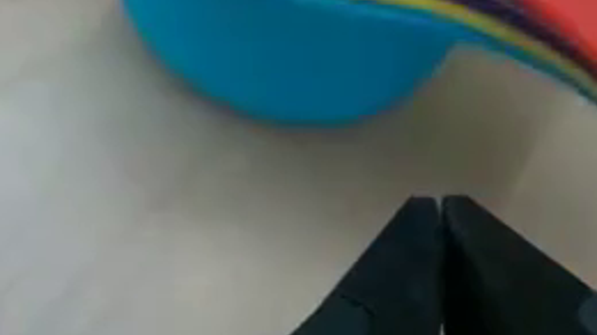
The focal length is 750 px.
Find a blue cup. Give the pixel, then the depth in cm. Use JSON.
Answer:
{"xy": [267, 19], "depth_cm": 13.0}

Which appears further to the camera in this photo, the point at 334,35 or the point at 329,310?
the point at 334,35

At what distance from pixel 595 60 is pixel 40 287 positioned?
103 millimetres

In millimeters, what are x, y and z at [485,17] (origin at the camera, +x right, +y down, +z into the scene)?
(29, -24, 113)

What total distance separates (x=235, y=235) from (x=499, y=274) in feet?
0.266

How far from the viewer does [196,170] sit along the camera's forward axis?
156 millimetres

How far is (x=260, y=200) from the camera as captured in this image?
0.156 metres

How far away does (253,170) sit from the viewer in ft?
0.521

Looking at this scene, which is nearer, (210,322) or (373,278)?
(373,278)

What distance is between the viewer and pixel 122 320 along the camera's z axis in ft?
0.461

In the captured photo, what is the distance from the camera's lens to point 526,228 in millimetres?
168

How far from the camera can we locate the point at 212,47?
5.58 inches

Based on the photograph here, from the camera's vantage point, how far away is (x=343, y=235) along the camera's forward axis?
157 millimetres

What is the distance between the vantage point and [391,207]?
0.533 ft

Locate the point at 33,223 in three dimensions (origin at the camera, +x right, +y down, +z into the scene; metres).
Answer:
(-0.049, 0.010, 0.144)

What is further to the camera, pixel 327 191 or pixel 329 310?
pixel 327 191

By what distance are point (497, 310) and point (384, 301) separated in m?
0.011
